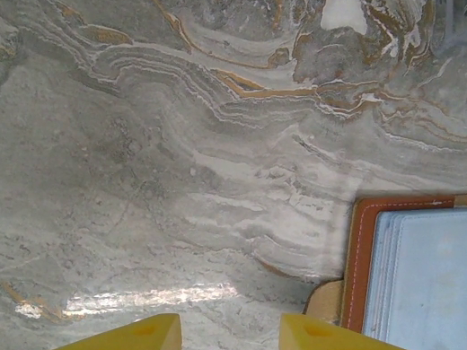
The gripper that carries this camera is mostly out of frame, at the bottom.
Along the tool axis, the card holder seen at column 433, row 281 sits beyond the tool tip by 2.8 inches.
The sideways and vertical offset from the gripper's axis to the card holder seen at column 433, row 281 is 4.0 inches to the right and 1.5 inches down.
